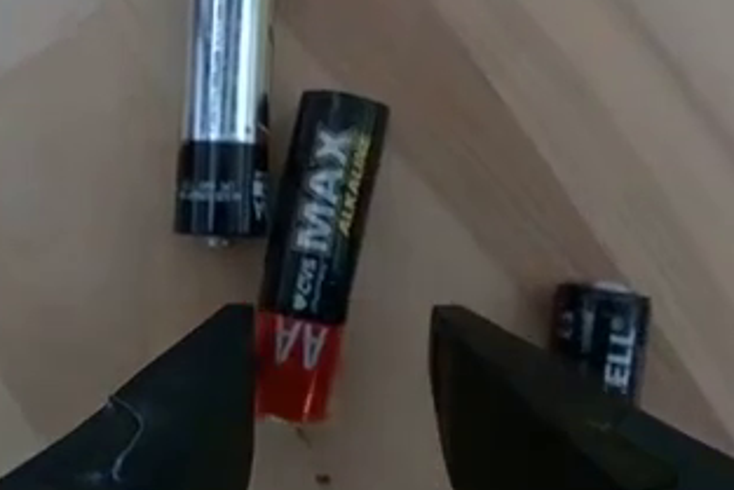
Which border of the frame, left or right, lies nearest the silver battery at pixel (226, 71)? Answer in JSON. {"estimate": "left"}
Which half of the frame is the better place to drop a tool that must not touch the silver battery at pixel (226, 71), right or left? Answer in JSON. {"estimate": "right"}
